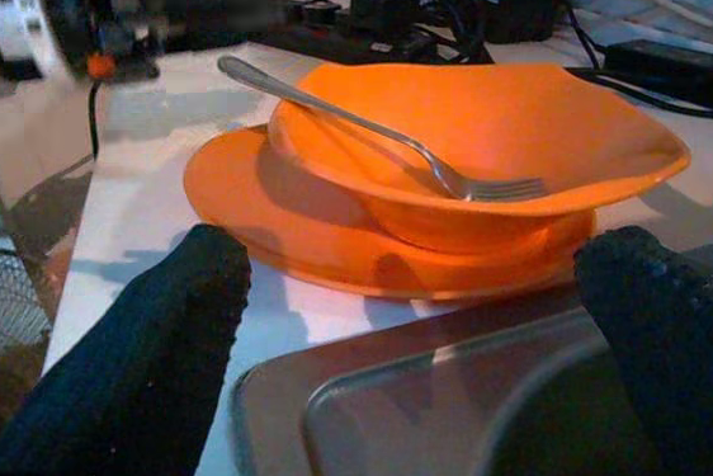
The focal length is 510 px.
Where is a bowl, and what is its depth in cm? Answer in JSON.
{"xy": [475, 116], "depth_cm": 31.8}
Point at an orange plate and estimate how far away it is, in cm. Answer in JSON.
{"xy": [297, 221], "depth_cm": 26.4}
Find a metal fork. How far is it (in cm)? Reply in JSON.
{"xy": [472, 189], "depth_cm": 27.9}
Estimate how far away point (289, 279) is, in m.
0.238
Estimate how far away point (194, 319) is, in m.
0.076
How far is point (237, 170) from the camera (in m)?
0.305
